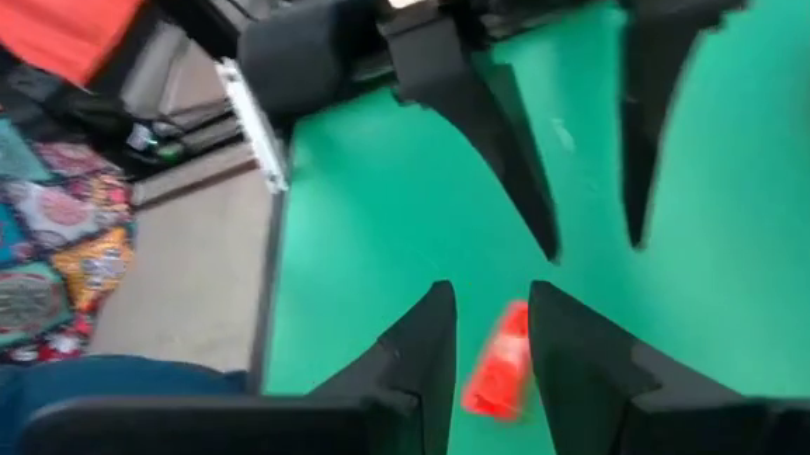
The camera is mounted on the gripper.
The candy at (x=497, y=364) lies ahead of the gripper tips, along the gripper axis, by seventeen centimetres.
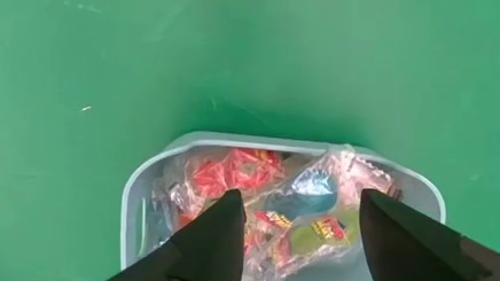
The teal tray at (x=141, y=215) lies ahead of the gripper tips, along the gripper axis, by seven centimetres.
